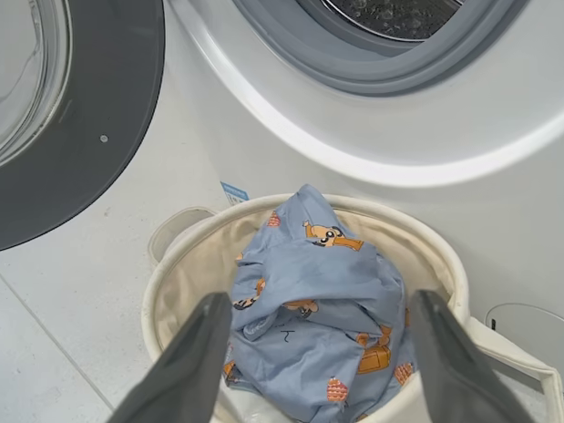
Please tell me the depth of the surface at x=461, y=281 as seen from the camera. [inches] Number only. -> 13.2
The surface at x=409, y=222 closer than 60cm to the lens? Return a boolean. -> True
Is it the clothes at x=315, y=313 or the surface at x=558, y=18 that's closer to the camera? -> surface at x=558, y=18
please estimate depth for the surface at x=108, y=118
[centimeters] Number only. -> 50.9
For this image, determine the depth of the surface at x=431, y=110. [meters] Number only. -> 0.370
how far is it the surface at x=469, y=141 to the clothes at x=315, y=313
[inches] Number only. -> 7.5
